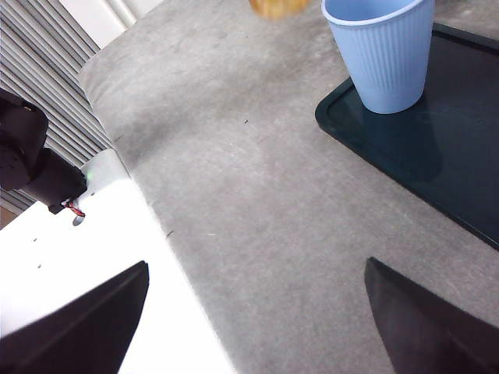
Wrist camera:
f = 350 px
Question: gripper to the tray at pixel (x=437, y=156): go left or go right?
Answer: right

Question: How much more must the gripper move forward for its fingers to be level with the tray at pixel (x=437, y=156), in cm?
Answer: 17.0 cm

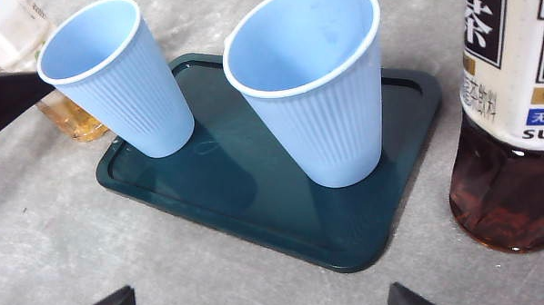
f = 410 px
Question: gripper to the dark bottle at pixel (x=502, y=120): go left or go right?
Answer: right

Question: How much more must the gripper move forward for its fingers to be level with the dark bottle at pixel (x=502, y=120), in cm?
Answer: 4.0 cm

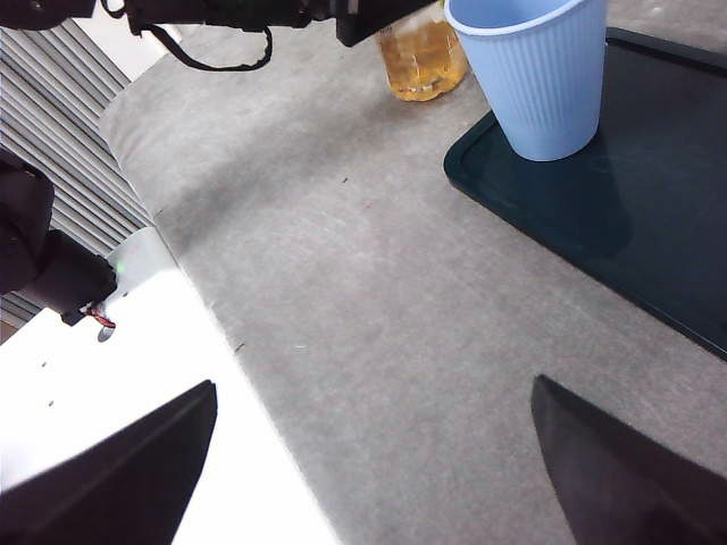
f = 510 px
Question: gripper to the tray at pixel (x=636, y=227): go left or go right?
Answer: right

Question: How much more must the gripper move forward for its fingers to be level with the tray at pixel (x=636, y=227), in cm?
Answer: 16.6 cm

